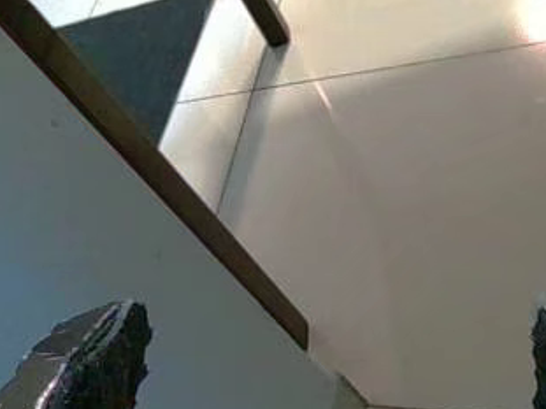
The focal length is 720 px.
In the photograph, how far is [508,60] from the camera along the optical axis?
1.013 metres

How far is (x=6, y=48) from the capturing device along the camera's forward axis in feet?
1.342

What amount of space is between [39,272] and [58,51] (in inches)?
7.51

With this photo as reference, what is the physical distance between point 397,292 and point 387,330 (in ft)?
0.167

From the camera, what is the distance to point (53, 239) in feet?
1.387

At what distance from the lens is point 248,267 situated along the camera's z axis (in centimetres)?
76.6

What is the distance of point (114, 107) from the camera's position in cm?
57.7

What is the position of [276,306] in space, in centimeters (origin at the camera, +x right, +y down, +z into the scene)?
(0.3, 11.6, 81.3)

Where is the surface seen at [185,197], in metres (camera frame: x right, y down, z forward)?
(-0.084, -0.007, 0.665)

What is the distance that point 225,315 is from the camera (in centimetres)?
61.8

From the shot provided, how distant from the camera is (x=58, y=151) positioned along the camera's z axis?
1.436ft

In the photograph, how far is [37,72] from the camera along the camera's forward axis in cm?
42.8

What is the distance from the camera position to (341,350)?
0.876 m

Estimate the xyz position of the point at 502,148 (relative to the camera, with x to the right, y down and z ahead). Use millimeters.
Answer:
(297, -73, 938)
